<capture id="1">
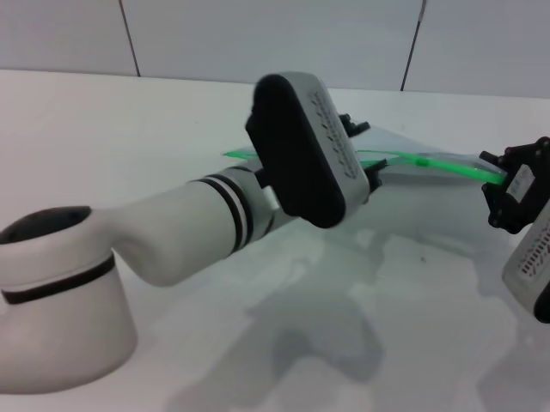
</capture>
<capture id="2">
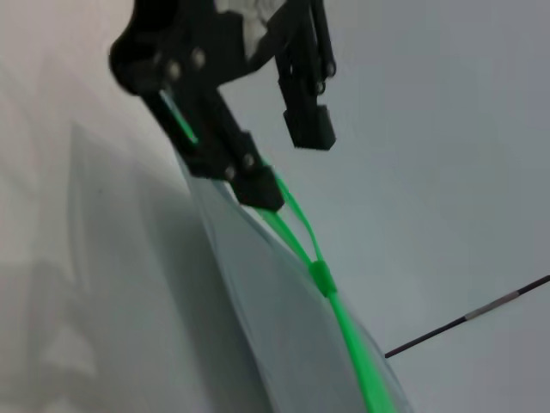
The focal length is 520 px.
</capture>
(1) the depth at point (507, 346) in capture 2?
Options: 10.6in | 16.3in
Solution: 16.3in
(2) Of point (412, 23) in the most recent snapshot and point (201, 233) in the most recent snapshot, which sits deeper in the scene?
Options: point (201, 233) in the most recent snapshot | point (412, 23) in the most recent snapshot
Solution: point (412, 23) in the most recent snapshot
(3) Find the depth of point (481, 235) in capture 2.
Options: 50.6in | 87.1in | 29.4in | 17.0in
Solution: 17.0in
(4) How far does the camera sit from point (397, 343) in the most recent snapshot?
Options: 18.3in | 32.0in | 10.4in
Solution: 18.3in
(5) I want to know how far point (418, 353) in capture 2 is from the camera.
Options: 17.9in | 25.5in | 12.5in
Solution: 17.9in
